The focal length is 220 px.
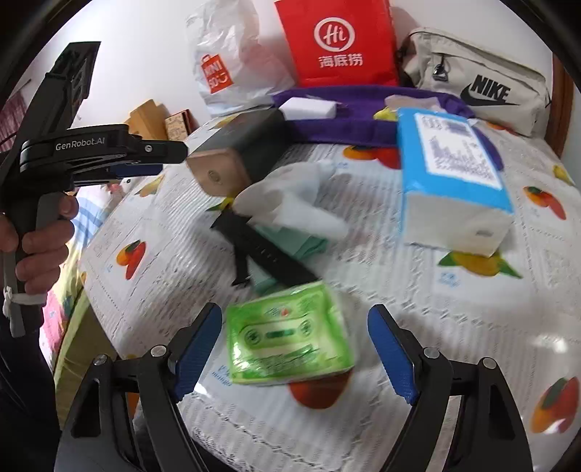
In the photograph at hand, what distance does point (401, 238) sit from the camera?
0.17 m

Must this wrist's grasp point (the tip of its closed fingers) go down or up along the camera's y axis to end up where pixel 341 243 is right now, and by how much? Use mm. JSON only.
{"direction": "up", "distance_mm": 39}

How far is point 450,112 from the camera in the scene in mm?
242

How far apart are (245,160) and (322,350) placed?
0.634ft

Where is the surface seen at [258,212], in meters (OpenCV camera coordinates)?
(-0.030, -0.028, 0.175)

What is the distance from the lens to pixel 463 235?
13.1cm

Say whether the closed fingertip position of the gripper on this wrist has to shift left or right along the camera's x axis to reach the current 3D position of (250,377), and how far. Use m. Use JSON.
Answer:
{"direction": "left", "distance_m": 0.026}

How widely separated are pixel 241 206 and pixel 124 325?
0.18m

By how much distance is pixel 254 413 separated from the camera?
113mm

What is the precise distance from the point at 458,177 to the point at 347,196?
0.11 m

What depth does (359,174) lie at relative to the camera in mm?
229

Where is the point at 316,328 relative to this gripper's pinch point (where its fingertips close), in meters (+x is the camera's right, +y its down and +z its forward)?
(0.011, 0.009, -0.011)

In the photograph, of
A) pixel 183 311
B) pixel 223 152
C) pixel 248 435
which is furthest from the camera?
pixel 223 152

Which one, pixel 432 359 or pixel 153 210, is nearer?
pixel 432 359

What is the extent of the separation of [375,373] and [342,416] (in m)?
0.03

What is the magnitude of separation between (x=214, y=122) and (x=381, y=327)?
60.0cm

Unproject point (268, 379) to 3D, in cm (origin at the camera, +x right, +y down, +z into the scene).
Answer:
(-1.5, 7.3, 10.8)

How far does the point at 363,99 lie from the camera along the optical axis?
1.182ft

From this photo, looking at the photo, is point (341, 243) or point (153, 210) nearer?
point (341, 243)

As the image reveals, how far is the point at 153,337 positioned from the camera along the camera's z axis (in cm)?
16.0

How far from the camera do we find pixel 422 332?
0.12m

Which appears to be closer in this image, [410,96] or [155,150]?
[155,150]

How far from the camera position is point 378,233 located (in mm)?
176

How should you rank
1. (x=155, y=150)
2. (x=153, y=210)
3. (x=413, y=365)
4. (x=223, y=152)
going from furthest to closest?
(x=153, y=210) → (x=223, y=152) → (x=155, y=150) → (x=413, y=365)

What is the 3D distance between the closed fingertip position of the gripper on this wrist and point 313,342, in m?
0.02

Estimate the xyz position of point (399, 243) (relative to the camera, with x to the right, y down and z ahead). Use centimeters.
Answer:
(8.4, -0.3, 16.6)

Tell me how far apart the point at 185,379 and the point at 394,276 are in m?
0.14
